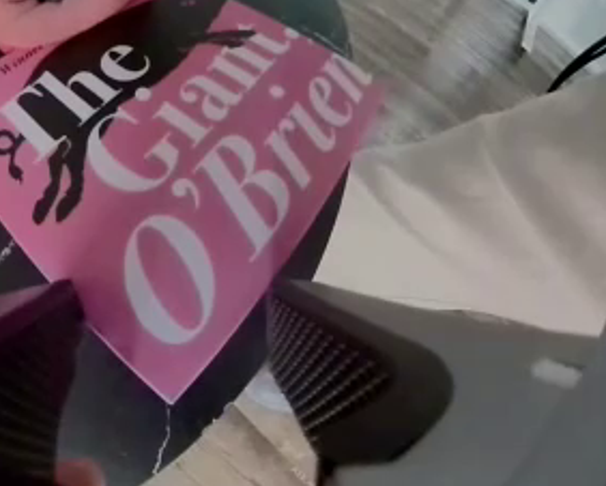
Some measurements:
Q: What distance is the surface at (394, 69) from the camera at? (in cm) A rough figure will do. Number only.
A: 118
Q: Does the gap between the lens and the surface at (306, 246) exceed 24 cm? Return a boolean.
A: False
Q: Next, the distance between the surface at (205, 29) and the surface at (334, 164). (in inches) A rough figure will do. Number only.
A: 4
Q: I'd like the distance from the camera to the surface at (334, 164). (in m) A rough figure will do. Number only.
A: 0.13
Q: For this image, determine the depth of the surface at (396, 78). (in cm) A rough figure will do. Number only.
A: 117
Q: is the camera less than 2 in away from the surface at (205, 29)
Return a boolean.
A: False
